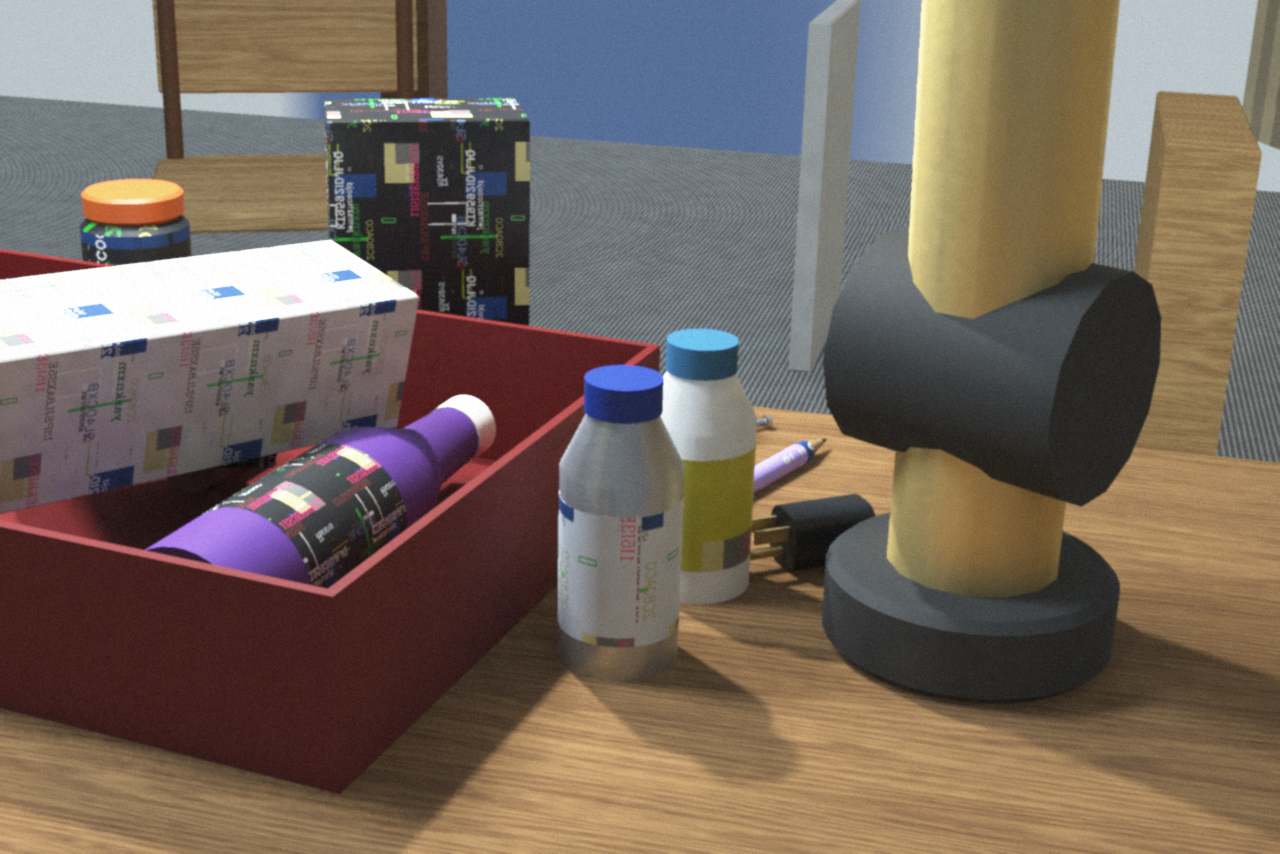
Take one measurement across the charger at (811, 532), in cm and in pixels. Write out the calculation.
True span ≈ 2.9 cm
Edges: (807, 500), (816, 566)
Apparent span = √((816 - 807)² + (566 - 500)²) = 67 px
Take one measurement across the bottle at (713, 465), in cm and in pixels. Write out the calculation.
True span ≈ 11.6 cm
Edges: (700, 329), (727, 599)
Apparent span = √((727 - 700)² + (599 - 329)²) = 271 px
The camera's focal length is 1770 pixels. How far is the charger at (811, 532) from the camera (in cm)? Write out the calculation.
Distance from the camera = focal length × true span / apparent span = 1770 × 2.9 / 67 = 76.6 cm
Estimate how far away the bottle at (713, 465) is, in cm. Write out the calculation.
Distance from the camera = focal length × true span / apparent span = 1770 × 11.6 / 271 = 75.8 cm
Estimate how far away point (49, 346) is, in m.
0.659
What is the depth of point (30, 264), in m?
0.962
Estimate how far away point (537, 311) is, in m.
3.741
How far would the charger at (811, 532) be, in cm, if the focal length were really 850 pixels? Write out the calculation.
Distance from the camera = focal length × true span / apparent span = 850 × 2.9 / 67 = 36.8 cm
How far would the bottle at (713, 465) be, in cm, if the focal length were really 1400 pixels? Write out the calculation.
Distance from the camera = focal length × true span / apparent span = 1400 × 11.6 / 271 = 59.9 cm
